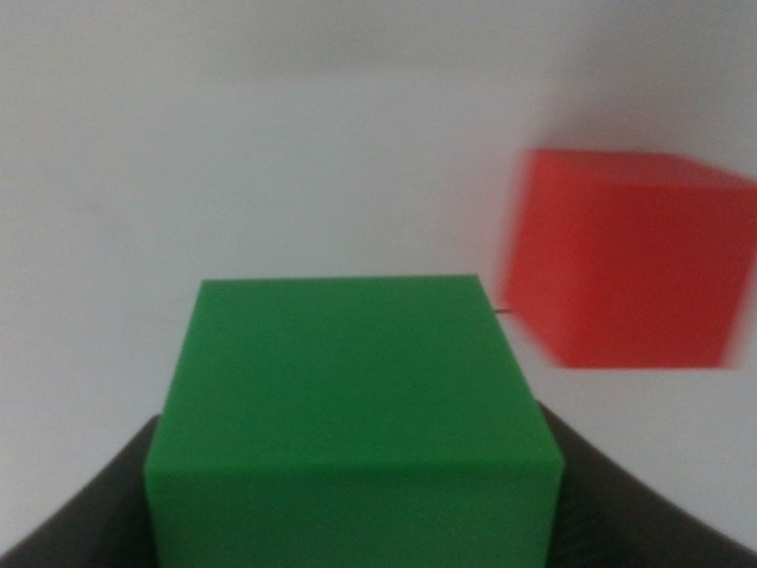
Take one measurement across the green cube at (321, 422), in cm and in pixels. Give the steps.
Real size ~ 5.5 cm
Edge pixels: (160, 422), (544, 422)
Size in pixels = 544 - 160 = 384 px
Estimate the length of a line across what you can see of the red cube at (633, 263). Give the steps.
Real size ~ 6.5 cm
Edge pixels: (510, 241), (749, 285)
Size in pixels = sqrt((749 - 510)**2 + (285 - 241)**2) = 243 px
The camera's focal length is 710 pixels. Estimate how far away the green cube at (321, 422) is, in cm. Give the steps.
Depth = focal length * real size / size in pixels = 710 * 5.5 / 384 = 10.2 cm
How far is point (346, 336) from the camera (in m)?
0.12
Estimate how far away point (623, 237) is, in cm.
16.9
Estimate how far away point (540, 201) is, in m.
0.20
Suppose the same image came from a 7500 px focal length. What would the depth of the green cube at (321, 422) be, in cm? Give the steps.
Depth = focal length * real size / size in pixels = 7500 * 5.5 / 384 = 107.4 cm
